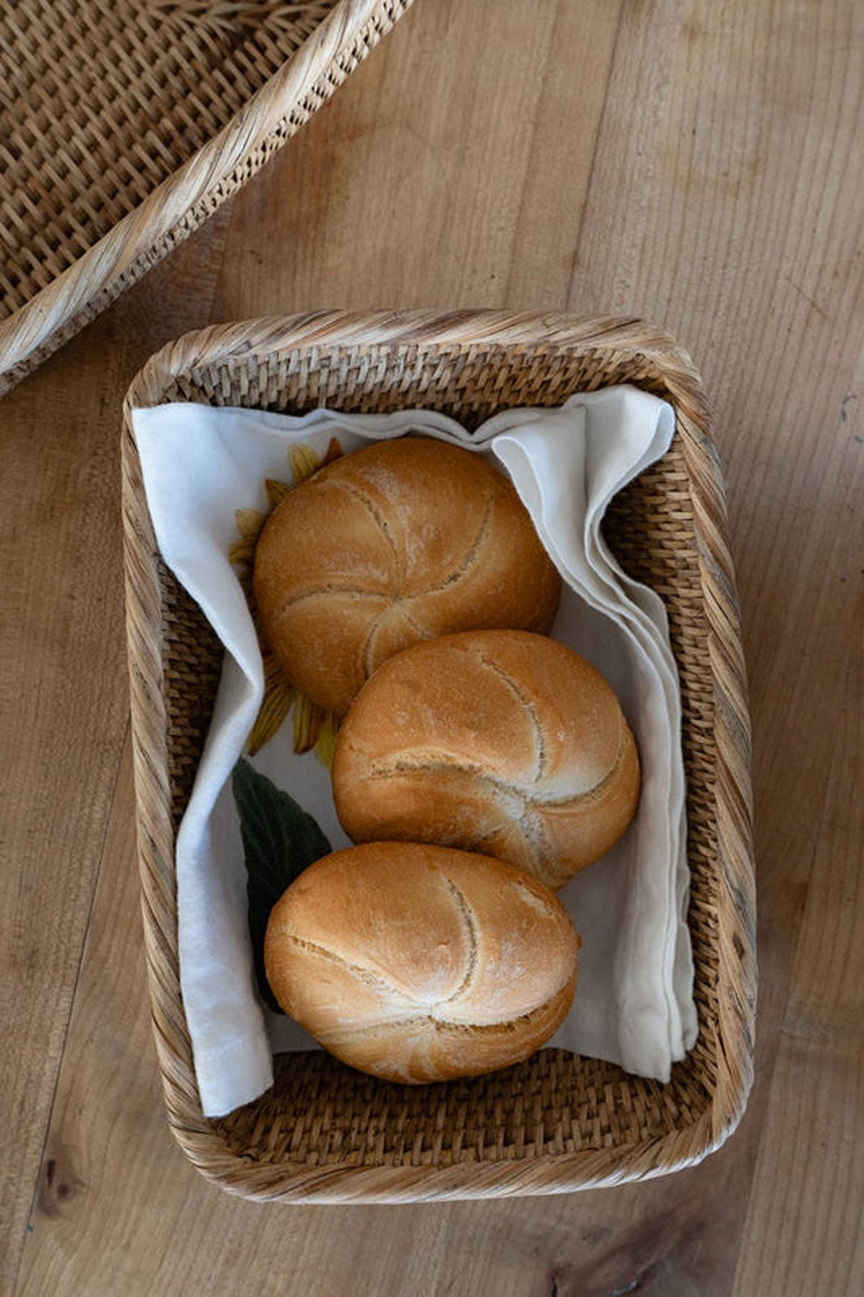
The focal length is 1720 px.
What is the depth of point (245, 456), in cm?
59.4
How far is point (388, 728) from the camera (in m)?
0.550
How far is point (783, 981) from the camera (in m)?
0.636
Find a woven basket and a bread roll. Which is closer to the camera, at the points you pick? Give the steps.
Woven basket: at (175, 714), depth: about 57.9 cm
Bread roll: at (420, 962), depth: about 52.5 cm
Compare the depths: 52.5 < 57.9
Answer: bread roll
